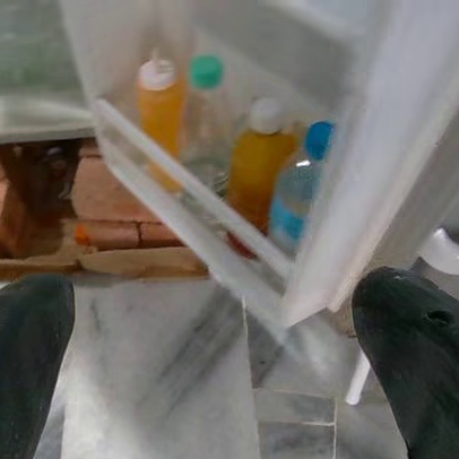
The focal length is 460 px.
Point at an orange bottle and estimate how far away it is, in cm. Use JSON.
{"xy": [265, 147], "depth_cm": 43.2}
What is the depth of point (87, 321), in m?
0.836
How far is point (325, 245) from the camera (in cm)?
38.9
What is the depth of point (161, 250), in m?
0.817
